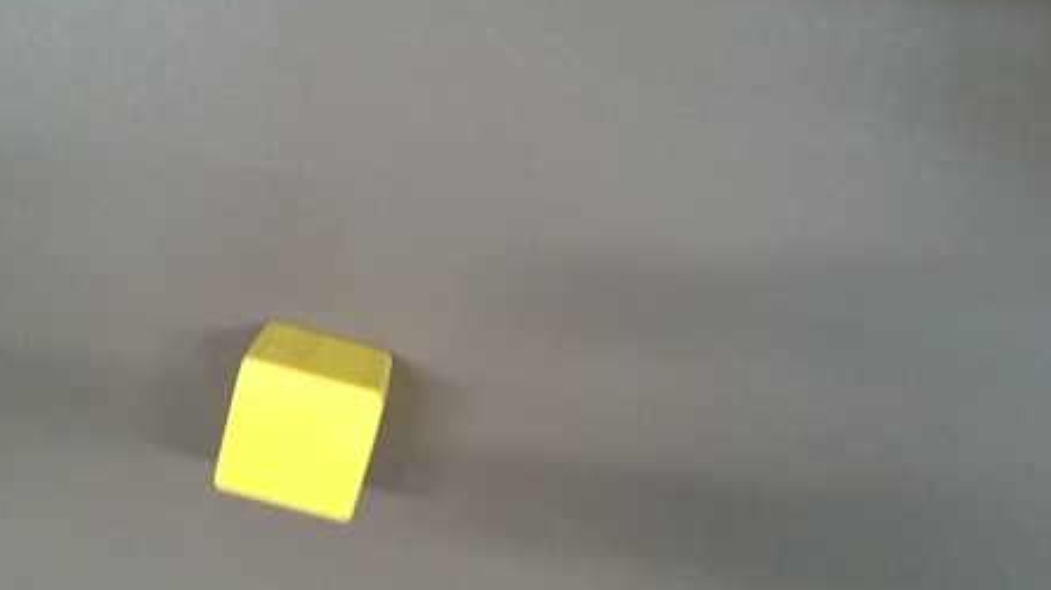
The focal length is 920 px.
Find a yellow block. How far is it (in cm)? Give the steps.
Location: (310, 392)
Endpoints: (280, 504), (325, 335)
Apparent size = sqrt((325 - 280)^2 + (504 - 335)^2) = 175 px
Real size ≈ 6.4 cm
Distance = focal length * real size / apparent size = 920 * 6.4 / 175 = 33.6 cm
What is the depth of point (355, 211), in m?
0.337
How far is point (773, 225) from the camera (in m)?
0.330
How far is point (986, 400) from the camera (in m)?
0.342
